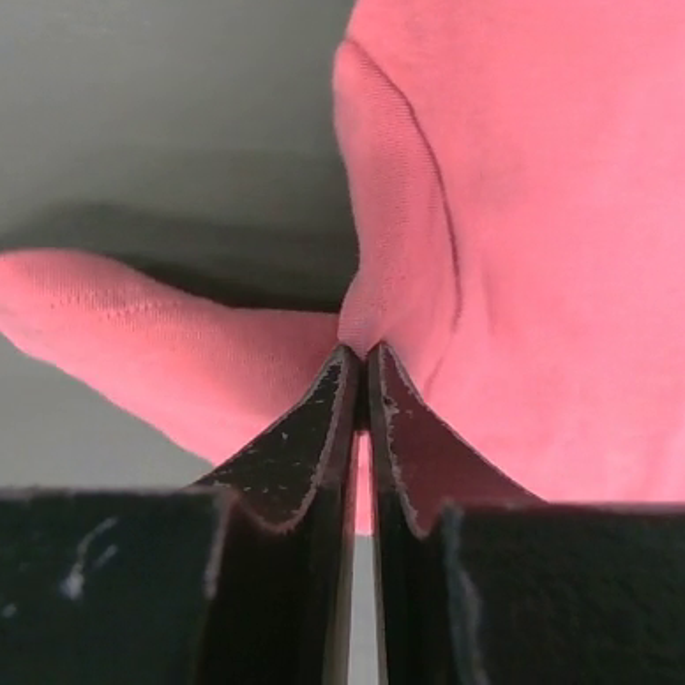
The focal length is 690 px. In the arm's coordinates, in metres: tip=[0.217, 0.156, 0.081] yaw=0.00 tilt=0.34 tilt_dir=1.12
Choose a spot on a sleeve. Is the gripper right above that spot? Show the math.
Sleeve: at (119, 323)
Where the gripper would land: (330, 207)
Offset right in the image ≈ -0.062 m
Offset up in the image ≈ -0.022 m
Image right, in the arm's axes = (cos(yaw), sin(yaw)) = (cos(0.00), sin(0.00)) = (1.000, 0.000)
Image up, in the arm's axes = (-sin(yaw), cos(yaw)) = (0.000, 1.000)
Move = offset right · image right + offset up · image up = -0.062 · (1.000, 0.000) + (-0.022) · (0.000, 1.000) = (-0.062, -0.022) m
Goal = tip + move = (0.217, 0.156) + (-0.062, -0.022) = (0.155, 0.134) m
Distance to move = √((-0.062)² + (-0.022)²) = 0.066 m
Lined up (within 0.02 m)? 0.066 ≥ 0.02, so no
